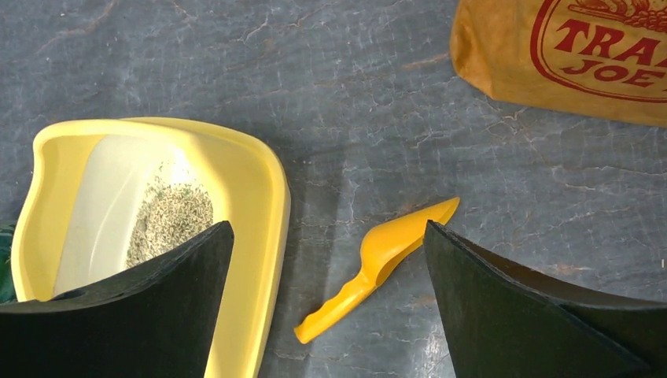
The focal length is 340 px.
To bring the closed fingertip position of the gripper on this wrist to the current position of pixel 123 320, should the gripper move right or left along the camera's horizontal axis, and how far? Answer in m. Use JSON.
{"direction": "left", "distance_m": 0.042}

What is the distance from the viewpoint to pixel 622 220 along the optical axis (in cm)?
32.6

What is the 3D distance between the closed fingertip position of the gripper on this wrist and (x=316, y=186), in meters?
0.27

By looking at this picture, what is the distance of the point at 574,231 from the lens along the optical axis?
1.103ft

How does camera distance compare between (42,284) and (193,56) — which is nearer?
(42,284)

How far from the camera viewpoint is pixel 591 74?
266mm

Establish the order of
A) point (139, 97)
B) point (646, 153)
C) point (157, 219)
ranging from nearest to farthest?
point (646, 153) → point (157, 219) → point (139, 97)

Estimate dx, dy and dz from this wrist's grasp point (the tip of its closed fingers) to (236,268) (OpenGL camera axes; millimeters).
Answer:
(-81, -51, -145)

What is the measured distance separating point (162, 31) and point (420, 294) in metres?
0.52

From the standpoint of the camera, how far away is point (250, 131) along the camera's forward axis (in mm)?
446

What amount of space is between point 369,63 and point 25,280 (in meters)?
0.45

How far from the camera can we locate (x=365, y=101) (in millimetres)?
409

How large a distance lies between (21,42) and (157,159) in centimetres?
38.3

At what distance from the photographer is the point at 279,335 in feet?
1.33

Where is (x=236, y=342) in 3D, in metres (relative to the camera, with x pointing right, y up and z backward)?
(-0.088, -0.140, -0.311)

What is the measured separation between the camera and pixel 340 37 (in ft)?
1.40

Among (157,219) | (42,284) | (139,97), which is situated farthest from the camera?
(139,97)

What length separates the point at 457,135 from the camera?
14.80 inches

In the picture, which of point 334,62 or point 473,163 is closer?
point 473,163

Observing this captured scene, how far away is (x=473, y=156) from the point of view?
1.212 ft

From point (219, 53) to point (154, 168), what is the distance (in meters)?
0.18

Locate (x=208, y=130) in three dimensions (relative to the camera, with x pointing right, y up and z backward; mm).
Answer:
(-125, 60, -342)

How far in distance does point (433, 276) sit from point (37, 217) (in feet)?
1.35

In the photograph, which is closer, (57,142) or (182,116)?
(57,142)

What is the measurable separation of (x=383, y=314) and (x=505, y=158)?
0.705 feet

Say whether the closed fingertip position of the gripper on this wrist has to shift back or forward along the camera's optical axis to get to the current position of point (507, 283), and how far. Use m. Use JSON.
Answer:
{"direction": "back", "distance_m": 0.069}

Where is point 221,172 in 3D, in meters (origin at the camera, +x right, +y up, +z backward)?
(-0.093, 0.015, -0.284)
